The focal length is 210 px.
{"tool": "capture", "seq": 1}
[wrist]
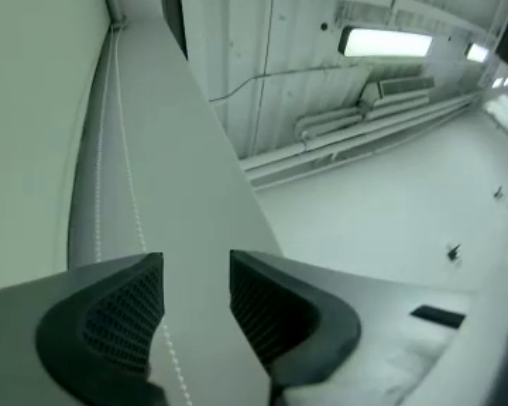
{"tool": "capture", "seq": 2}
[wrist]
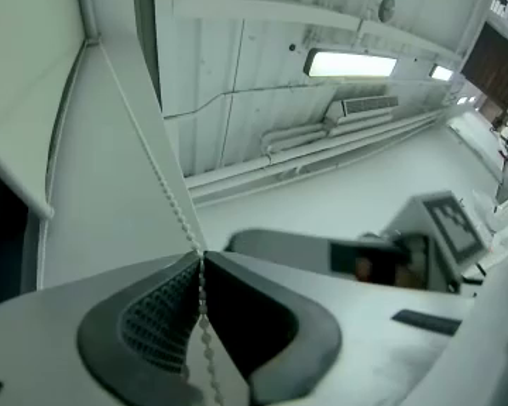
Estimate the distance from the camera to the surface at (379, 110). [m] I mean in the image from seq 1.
2.16 meters
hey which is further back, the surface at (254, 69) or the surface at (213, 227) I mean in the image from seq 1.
the surface at (254, 69)
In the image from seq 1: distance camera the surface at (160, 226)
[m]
0.23 meters
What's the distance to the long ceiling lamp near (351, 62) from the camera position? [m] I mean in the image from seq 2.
1.50 meters
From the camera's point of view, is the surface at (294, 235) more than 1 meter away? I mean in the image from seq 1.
yes
